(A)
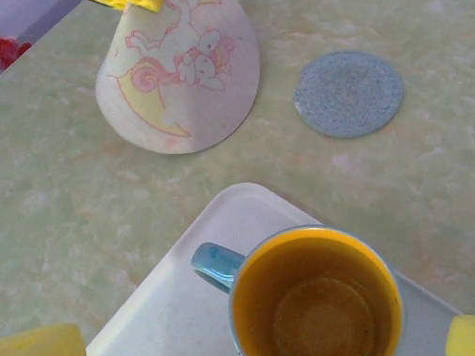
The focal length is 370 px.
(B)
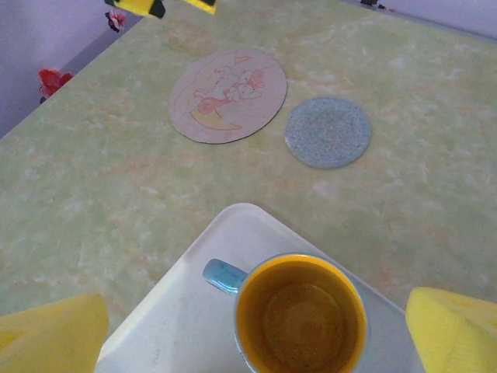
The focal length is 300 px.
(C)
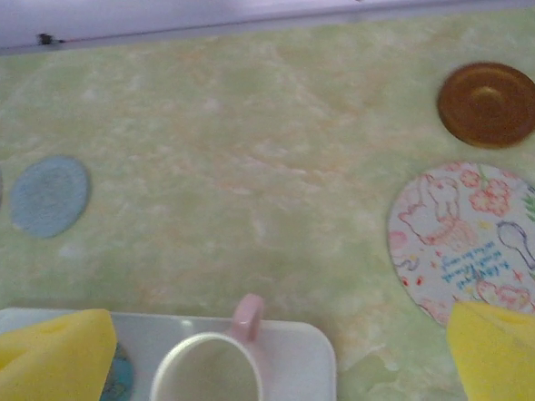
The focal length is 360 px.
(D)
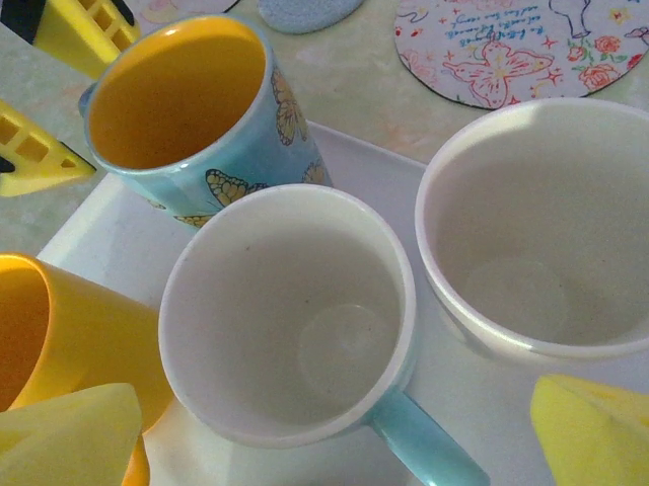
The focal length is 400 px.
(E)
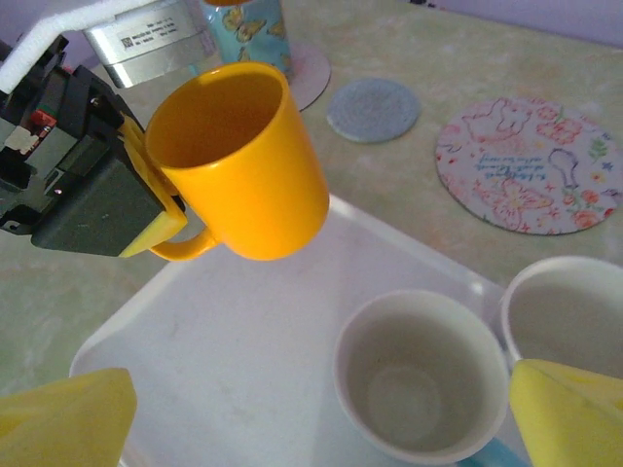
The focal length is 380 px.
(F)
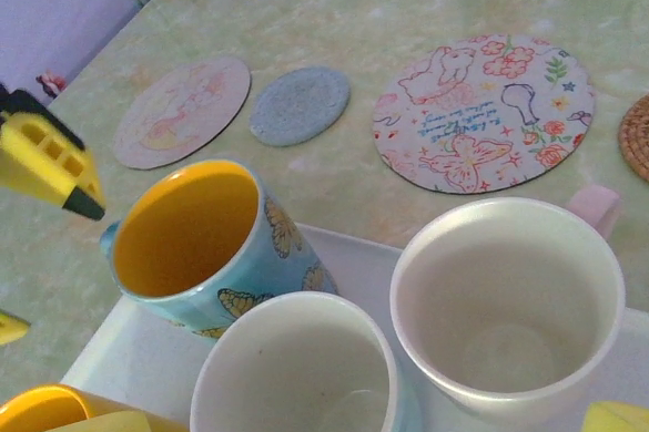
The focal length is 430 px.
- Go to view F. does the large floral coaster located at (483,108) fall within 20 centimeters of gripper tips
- no
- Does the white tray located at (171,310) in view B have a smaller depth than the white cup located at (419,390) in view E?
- no
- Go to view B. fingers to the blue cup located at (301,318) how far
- 21.8 centimeters
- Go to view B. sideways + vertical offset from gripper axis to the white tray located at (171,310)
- 8.6 centimeters left and 17.9 centimeters down
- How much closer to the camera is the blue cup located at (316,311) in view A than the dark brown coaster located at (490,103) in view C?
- 12.0 centimeters
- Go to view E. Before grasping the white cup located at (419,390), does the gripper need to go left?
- no
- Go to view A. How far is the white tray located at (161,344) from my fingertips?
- 23.5 centimeters
